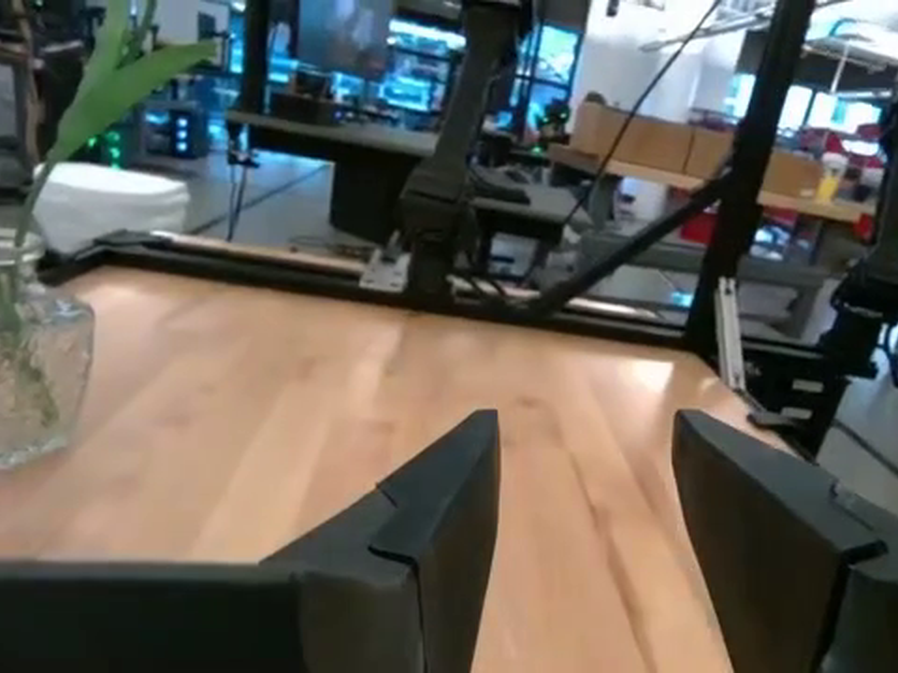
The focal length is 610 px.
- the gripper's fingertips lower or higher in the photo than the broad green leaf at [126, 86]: lower
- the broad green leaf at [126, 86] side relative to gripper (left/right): left
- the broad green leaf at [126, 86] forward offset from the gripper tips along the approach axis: 25.0 cm
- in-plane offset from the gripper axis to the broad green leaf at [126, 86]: 22.8 cm to the left; 7.4 cm up
